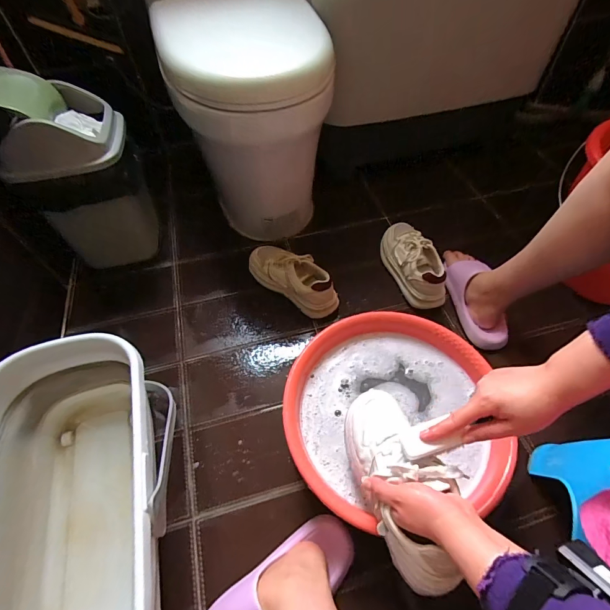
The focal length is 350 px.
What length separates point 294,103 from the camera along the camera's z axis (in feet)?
2.011

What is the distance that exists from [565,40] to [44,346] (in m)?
1.497

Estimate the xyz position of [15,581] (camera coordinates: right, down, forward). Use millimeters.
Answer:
(-414, 396, 508)

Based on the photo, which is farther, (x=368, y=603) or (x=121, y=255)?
(x=121, y=255)

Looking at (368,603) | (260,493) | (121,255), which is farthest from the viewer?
(121,255)

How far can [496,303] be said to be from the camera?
0.733 metres

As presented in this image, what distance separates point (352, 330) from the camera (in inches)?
26.53

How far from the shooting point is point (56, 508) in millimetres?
588

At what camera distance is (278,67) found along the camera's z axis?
0.904 metres

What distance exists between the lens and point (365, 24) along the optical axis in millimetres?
740

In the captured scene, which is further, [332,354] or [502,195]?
[502,195]

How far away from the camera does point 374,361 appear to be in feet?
2.181

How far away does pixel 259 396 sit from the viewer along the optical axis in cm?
71.4

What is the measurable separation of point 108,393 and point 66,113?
609mm

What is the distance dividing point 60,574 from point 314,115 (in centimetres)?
85.3

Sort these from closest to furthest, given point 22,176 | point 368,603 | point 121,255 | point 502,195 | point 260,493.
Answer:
point 368,603 → point 260,493 → point 22,176 → point 121,255 → point 502,195

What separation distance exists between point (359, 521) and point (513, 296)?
0.515 m

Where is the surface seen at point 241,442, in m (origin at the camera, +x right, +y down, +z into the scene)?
(-0.120, 0.258, 0.663)

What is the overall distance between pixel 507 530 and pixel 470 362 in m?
0.277

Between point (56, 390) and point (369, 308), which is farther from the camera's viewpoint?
point (369, 308)

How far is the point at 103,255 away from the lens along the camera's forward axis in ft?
2.925

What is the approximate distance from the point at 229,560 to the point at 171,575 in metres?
0.090

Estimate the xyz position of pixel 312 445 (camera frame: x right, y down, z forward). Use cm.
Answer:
(1.2, 23.1, 58.1)
